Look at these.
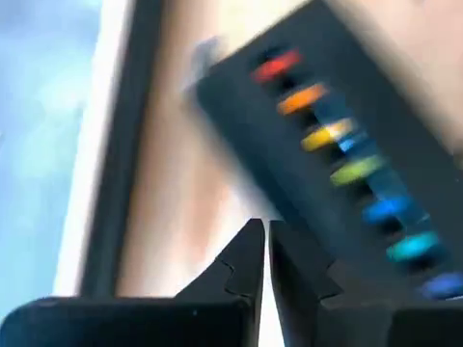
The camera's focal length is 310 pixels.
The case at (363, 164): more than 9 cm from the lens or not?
yes
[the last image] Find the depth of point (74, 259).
As far as I can tell, point (74, 259) is 18.8 cm from the camera.
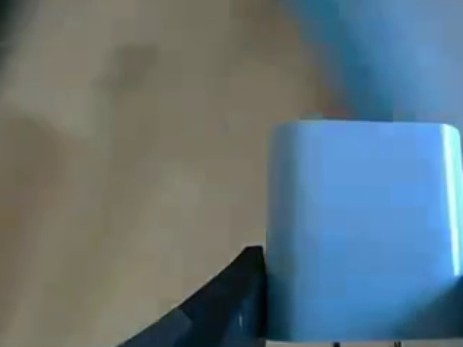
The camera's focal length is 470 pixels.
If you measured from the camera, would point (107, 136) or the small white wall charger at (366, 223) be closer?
Of point (107, 136) and the small white wall charger at (366, 223), the lower depth value goes to the small white wall charger at (366, 223).
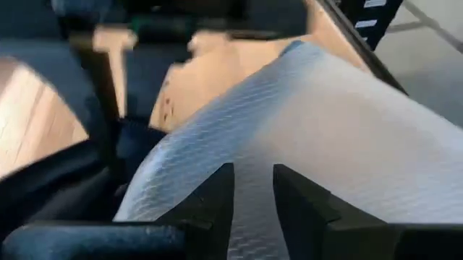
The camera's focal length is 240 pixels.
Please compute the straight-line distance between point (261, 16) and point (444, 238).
Taking depth into account, point (261, 16) and point (444, 238) are 9.6 cm apart.
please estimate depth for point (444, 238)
From the viewpoint of this photo, point (444, 238) is 3.5 cm away.
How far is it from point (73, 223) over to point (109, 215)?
The real-world distance between point (73, 223) and point (109, 215) is approximately 12.7 cm.
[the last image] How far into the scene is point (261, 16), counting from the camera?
The camera's distance to point (261, 16) comes out to 10.1 cm.
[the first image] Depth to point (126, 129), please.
The range from the camera to point (126, 129) is 18.8 cm.
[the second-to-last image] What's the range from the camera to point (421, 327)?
From where the picture was taken, point (421, 327) is about 8.1 cm away.
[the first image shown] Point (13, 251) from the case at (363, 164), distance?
The case at (363, 164) lies at a distance from point (13, 251) of about 22.1 cm.
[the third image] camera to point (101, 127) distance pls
The z-distance from the camera to point (101, 127) is 11.5 cm.
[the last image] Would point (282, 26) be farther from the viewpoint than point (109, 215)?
no
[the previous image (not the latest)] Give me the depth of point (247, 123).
The z-distance from the camera to point (247, 123) is 21.3 cm.
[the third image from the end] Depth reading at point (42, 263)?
Point (42, 263) sits 20.1 cm from the camera.
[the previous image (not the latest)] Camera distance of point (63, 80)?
Relative to the camera, point (63, 80) sits at a depth of 23.9 cm.
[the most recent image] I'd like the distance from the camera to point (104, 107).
Point (104, 107) has a depth from the camera of 11.2 cm.
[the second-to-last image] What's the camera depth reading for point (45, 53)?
The distance between the lens and point (45, 53) is 24.0 cm.
